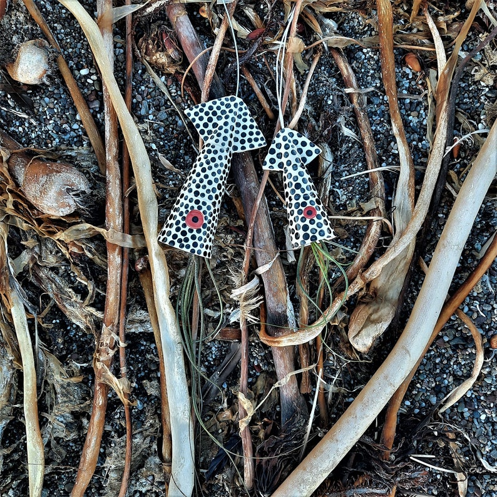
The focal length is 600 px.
Question: What is the length of the curved dry stick at (260, 226) at its widest or tallest, whichever is longer (centimetres)? Format: JSON
Answer: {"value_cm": 32.1}

Question: From where this photo was taken, how far away is the thin brown twig at (371, 164) (centimetres)? Format: JSON
Answer: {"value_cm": 45.6}

Question: how far is the thin brown twig at (371, 164) from the curved dry stick at (260, 226) in real life
Answer in centimetres. Format: JSON
Answer: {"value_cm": 9.7}

